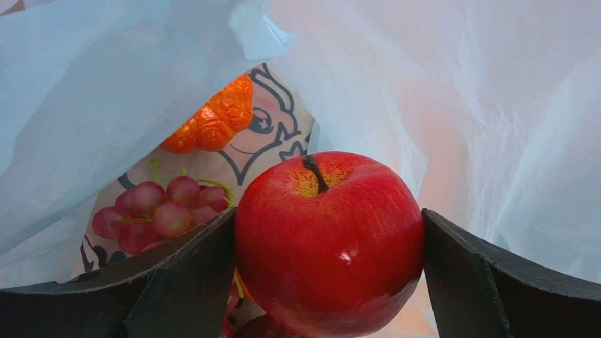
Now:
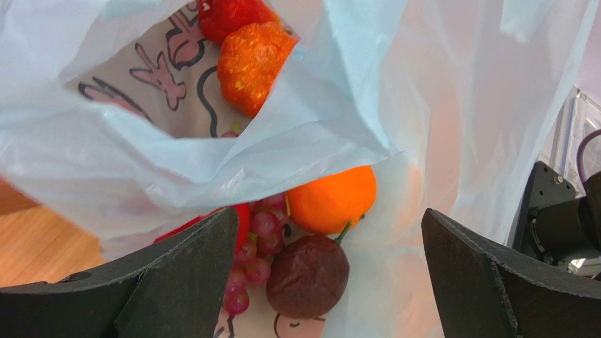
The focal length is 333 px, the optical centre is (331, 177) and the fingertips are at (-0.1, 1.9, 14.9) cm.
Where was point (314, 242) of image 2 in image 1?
[274, 331]
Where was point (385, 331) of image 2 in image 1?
out of view
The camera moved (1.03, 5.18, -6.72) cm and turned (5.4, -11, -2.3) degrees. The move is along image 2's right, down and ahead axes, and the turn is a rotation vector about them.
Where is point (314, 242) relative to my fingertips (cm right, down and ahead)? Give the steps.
Match in image 1: (274, 331)
Lens distortion: small
Without the rotation = (274, 331) rotated by (-5.4, 11, 2.3) degrees = (330, 367)
Parallax in y = 367 - 242 = 125 px
Pixels from centre = 367 - 177 = 190 px
Depth = (focal length * move down - pixels from centre * move ahead) / parallax = (333 * 5.18 - 190 * (-6.72)) / 125 = (1724.94 - (-1276.8)) / 125 = 3001.74 / 125 = 24.0 cm
Right of the camera = (x - centre x) * depth / focal length = (314 - 331) * 24.0 / 333 = -1.2 cm
Down from the camera = (y - centre y) * depth / focal length = (242 - 177) * 24.0 / 333 = 4.7 cm
From the fingertips = (right, down, depth) - fingertips = (-1.2, 4.7, 24.0) - (-0.1, 1.9, 14.9) = (-1.1, 2.8, 9.1) cm
Between the fingers? no
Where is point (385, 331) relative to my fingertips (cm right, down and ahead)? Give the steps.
Match in image 1: out of view, so can't triangulate
Depth: about 28.7 cm
Right of the camera = (x - centre x) * depth / focal length = (385 - 331) * 28.7 / 333 = 4.7 cm
Down from the camera = (y - centre y) * depth / focal length = (331 - 177) * 28.7 / 333 = 13.3 cm
From the fingertips = (right, down, depth) - fingertips = (4.7, 13.3, 28.7) - (-0.1, 1.9, 14.9) = (4.8, 11.4, 13.8) cm
Between the fingers? no
